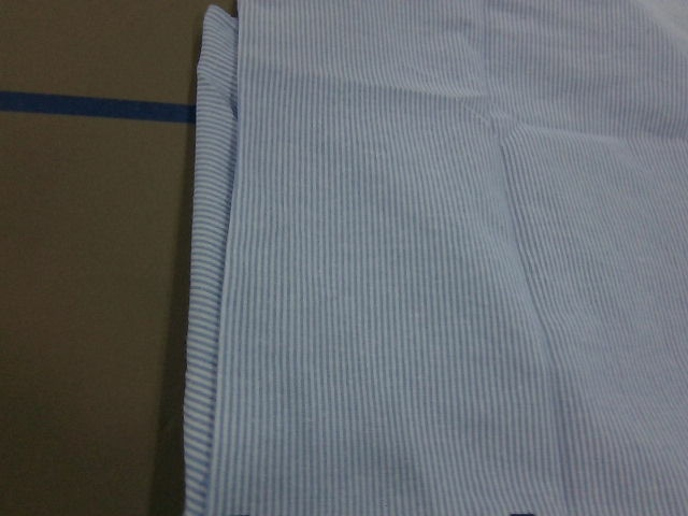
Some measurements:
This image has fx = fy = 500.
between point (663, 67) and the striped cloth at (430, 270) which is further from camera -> Point (663, 67).
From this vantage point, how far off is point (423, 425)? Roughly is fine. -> 19 centimeters.
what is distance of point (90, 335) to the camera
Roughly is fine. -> 18 centimeters.
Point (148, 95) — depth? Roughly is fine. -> 23 centimeters.
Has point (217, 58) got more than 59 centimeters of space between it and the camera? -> No.
